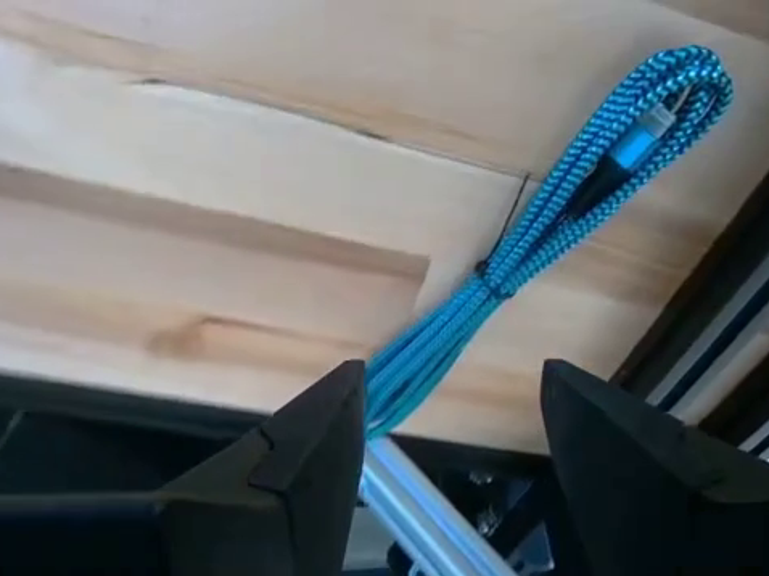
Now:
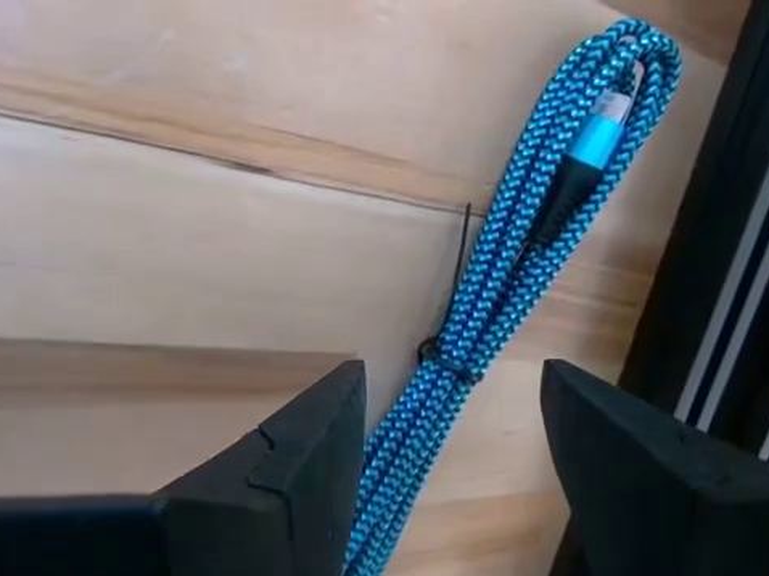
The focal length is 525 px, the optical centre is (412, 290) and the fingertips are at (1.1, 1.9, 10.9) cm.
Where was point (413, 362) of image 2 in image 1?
[469, 271]
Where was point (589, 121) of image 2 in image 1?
[633, 129]
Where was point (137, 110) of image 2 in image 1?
[306, 95]
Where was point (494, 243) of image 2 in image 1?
[537, 208]
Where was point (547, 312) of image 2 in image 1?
[593, 259]
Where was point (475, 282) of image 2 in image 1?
[518, 231]
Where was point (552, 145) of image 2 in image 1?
[599, 141]
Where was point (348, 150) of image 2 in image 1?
[445, 129]
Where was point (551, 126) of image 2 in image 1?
[602, 127]
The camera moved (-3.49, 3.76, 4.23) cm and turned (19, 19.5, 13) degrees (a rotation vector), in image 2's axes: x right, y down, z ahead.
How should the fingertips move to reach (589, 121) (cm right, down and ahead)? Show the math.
In image 1: (633, 129)
Lens distortion: small
With the camera's turn undone = (633, 129) rotated by (-19, -19.5, -13) degrees = (419, 292)
Disparity in y = 292 - 121 = 171 px
Pixels from centre = 292 - 290 = 2 px
Depth = (focal length · move down - pixels from centre · move ahead) / disparity = (525 · 3.76 - 2 · 4.23) / 171 = (1974 - 8.46) / 171 = 1965.54 / 171 = 11.5 cm
Right of the camera = (x - centre x) · depth / focal length = (589 - 412) · 11.5 / 525 = 3.9 cm
Down from the camera = (y - centre y) · depth / focal length = (121 - 290) · 11.5 / 525 = -3.7 cm
From the fingertips = (right, down, depth) - fingertips = (3.9, -3.7, 11.5) - (1.1, 1.9, 10.9) = (2.8, -5.6, 0.6) cm
If I closed now, would that point be between the fingertips? no
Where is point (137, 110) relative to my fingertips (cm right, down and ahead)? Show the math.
In image 1: (306, 95)
Lens distortion: small
With the camera's turn undone = (306, 95) rotated by (-19, -19.5, -13) degrees = (84, 315)
Disparity in y = 315 - 110 = 205 px
Pixels from centre = 315 - 290 = 25 px
Depth = (focal length · move down - pixels from centre · move ahead) / disparity = (525 · 3.76 - 25 · 4.23) / 205 = (1974 - 105.75) / 205 = 1868.25 / 205 = 9.1 cm
Right of the camera = (x - centre x) · depth / focal length = (137 - 412) · 9.1 / 525 = -4.8 cm
Down from the camera = (y - centre y) · depth / focal length = (110 - 290) · 9.1 / 525 = -3.1 cm
From the fingertips = (right, down, depth) - fingertips = (-4.8, -3.1, 9.1) - (1.1, 1.9, 10.9) = (-5.9, -5.0, -1.8) cm
If I closed now, would that point be between the fingertips? no
